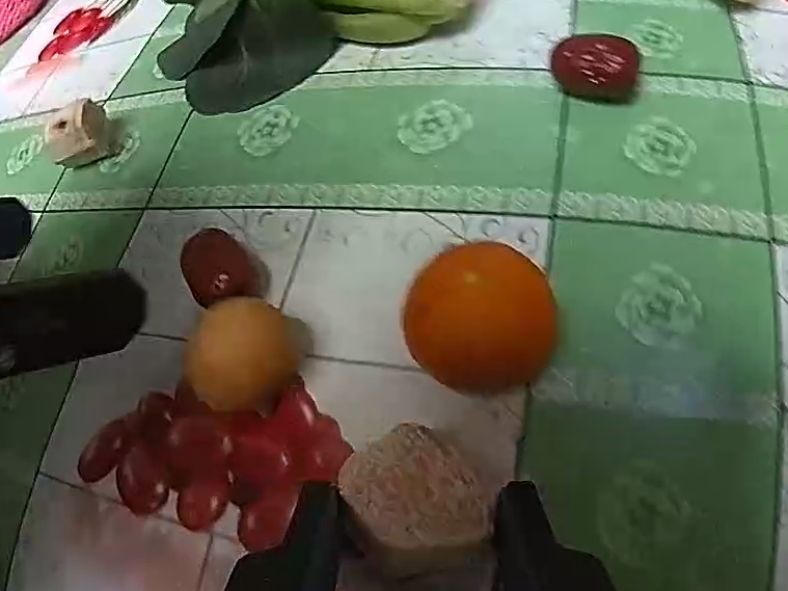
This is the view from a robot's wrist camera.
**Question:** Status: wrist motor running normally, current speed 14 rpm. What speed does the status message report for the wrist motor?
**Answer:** 14 rpm

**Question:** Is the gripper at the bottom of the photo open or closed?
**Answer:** It is partly open, with its fingers on either side of a pale chunk.

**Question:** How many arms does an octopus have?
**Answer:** Eight arms

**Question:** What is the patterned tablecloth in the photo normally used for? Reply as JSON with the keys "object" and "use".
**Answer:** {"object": "tablecloth", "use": "covering and protecting a table"}

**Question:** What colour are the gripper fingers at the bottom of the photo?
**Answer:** Black

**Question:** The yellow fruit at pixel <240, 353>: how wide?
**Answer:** 2.8 cm

